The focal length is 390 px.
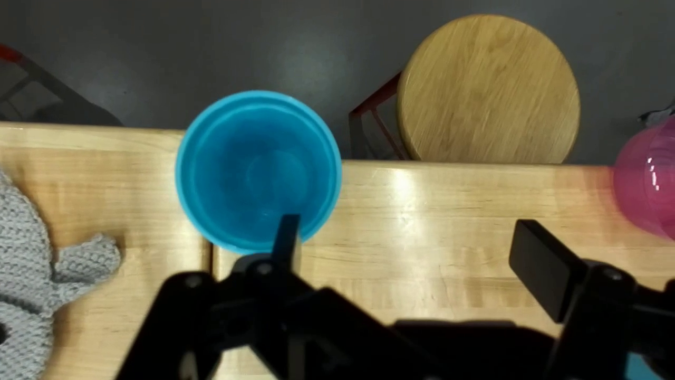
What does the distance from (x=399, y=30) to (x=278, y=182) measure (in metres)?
1.267

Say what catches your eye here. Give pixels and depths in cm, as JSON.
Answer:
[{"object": "pink bowl", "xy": [646, 179], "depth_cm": 31.8}, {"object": "knitted toy", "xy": [23, 243], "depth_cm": 29.7}, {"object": "tabletop", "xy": [448, 211], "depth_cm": 33.8}]

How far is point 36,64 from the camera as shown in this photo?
4.182 ft

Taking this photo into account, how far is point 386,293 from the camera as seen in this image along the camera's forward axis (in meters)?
0.334

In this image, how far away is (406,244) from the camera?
0.335 metres

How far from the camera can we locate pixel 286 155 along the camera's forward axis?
292 mm

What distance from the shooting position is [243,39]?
4.417ft

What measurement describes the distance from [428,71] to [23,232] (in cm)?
59.3

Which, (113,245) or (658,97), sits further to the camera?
(658,97)

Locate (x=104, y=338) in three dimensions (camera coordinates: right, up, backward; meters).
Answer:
(-0.188, -0.120, -0.310)

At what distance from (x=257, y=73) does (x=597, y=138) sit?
1.282m

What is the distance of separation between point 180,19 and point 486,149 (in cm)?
116.0

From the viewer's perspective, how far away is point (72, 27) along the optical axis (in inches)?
51.05

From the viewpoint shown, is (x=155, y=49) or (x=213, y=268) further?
(x=155, y=49)

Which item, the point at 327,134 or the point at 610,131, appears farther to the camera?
the point at 610,131

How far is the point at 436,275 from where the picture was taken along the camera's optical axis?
0.337m

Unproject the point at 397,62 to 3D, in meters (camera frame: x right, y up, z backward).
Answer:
(0.216, 0.458, -1.390)

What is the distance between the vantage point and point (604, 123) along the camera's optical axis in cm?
146.1
